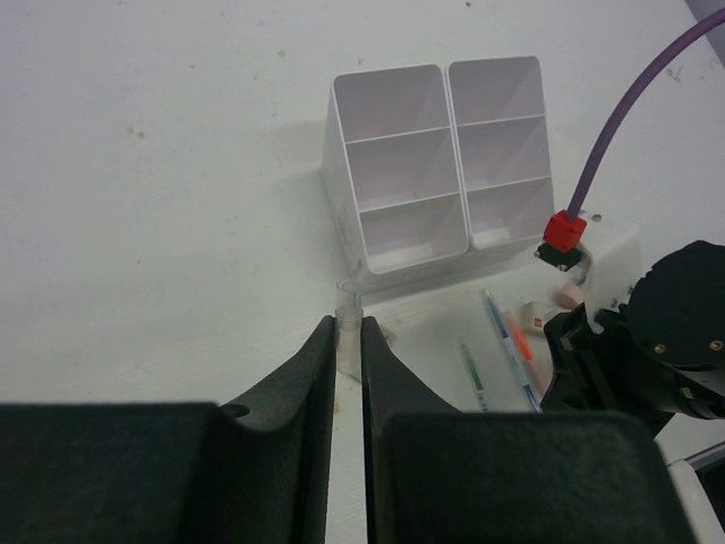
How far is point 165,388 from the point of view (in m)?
0.37

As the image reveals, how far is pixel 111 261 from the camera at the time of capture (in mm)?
391

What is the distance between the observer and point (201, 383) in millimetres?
375

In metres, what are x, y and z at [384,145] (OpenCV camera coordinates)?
(0.012, -0.106, 0.361)

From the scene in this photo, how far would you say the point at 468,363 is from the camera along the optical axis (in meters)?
0.42

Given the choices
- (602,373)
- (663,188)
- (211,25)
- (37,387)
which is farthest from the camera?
(663,188)

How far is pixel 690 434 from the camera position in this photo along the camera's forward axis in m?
0.45

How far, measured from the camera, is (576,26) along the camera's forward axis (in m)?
0.60

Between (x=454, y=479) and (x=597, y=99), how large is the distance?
65.5 cm

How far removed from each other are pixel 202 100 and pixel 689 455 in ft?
2.02

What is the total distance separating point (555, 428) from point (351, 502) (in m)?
0.38

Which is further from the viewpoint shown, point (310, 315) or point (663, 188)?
point (663, 188)

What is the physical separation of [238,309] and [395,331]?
147mm

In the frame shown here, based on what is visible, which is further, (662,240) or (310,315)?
(662,240)

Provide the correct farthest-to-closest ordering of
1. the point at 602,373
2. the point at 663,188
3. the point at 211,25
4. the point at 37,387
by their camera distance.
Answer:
the point at 663,188
the point at 211,25
the point at 37,387
the point at 602,373

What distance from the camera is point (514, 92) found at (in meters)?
0.41

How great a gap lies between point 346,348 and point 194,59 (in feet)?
1.49

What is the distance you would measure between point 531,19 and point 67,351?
66.2 cm

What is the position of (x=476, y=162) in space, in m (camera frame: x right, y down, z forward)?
(0.105, -0.111, 0.434)

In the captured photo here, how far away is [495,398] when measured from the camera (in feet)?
1.38

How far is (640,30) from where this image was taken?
0.63 metres

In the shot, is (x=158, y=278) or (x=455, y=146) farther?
(x=158, y=278)

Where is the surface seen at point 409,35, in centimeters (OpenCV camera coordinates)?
(4.9, -29.4, 53.9)
